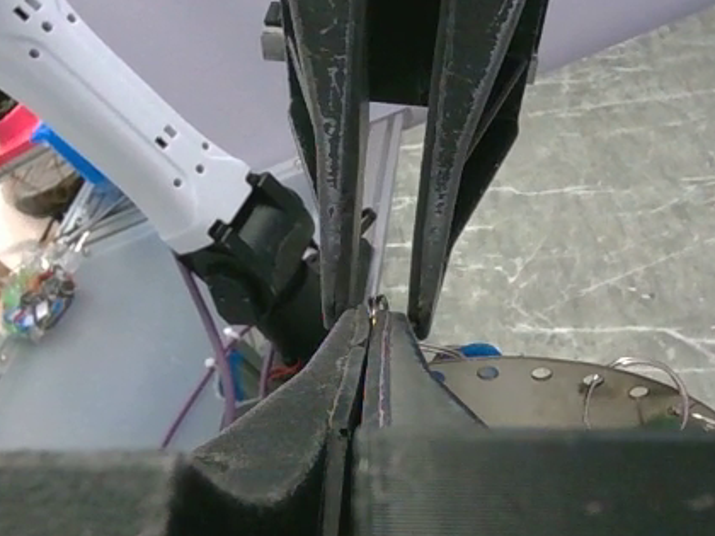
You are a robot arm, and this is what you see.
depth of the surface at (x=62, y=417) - 0.740m
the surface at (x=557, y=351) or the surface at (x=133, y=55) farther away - the surface at (x=133, y=55)
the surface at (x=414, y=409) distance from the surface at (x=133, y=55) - 0.769m
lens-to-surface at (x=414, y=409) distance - 0.091m
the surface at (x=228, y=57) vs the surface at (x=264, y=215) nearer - the surface at (x=264, y=215)
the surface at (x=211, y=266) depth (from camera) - 0.504m
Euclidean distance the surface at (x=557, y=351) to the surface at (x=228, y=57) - 0.477m
